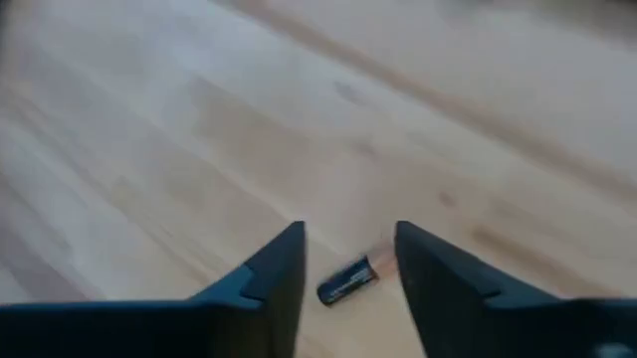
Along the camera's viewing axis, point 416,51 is 155 mm out.
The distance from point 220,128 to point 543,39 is 172 mm.
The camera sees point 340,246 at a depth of 172 mm.
